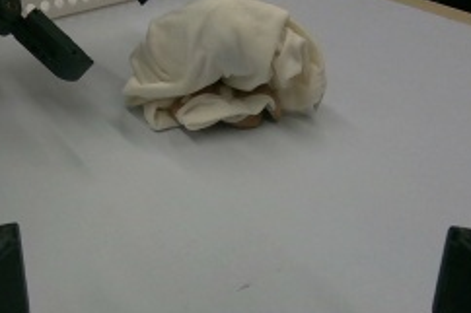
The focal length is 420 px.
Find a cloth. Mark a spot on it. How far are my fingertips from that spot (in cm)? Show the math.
Where the fingertips would meet: at (226, 246), depth ≈ 11.2 cm
Cloth: at (224, 61), depth ≈ 24.4 cm
Ahead = object depth − fingertip depth = 24.4 − 11.2 = 13.2 cm
Right of the fingertips ≈ 1.0 cm
Down from the fingertips ≈ -9.7 cm
Straight-line distance = √(ahead² + right² + down²) = √(13.2² + 1.0² + (-9.7)²) = 16.4 cm
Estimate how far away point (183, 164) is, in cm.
26.1
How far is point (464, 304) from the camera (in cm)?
8.2
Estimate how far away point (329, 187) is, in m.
0.25
